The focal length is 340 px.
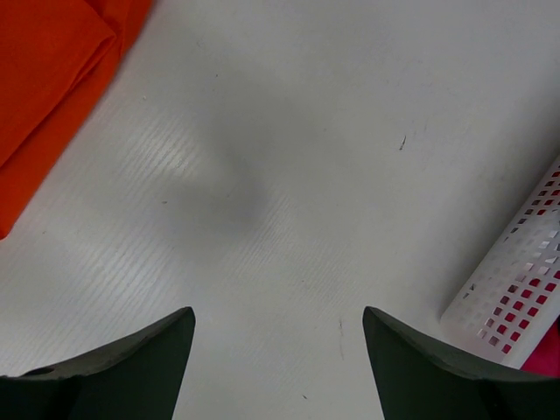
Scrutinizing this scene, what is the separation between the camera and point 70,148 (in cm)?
22.6

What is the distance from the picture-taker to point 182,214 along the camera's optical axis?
0.247 m

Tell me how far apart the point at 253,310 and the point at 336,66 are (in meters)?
0.195

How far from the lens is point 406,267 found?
0.290m

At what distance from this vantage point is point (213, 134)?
0.240m

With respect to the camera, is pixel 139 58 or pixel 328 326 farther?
pixel 328 326

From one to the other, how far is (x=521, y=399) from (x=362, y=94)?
0.770ft

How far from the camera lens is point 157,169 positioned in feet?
0.782

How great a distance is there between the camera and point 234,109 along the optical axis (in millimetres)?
239

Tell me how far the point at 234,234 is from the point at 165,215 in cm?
5.2

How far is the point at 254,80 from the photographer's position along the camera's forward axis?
0.781 ft

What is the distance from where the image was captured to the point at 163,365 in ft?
0.353

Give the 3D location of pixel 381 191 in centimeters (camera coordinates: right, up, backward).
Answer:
(8.0, 1.9, -27.2)

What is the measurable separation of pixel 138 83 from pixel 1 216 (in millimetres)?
127

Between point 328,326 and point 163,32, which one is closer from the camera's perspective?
point 163,32

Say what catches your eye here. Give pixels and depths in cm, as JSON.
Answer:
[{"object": "orange t-shirt", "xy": [44, 95], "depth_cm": 21.1}]

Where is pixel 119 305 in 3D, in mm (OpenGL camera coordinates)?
(-120, -67, -252)
